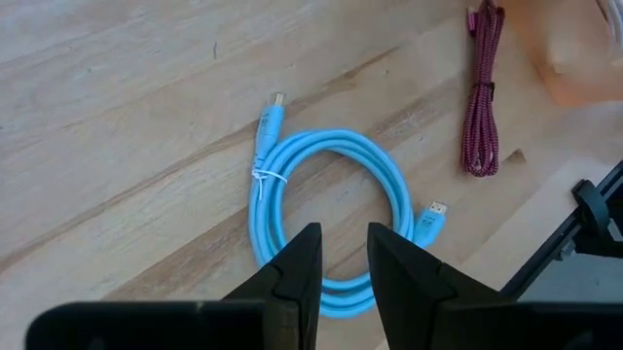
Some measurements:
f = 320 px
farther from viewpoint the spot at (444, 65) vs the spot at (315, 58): The spot at (444, 65)
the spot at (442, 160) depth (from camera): 27.4 centimeters
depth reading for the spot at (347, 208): 23.8 centimeters
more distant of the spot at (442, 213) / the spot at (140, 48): The spot at (442, 213)
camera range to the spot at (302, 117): 23.4 centimeters
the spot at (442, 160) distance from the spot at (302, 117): 13.1 centimeters
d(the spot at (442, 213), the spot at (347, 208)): 7.7 centimeters
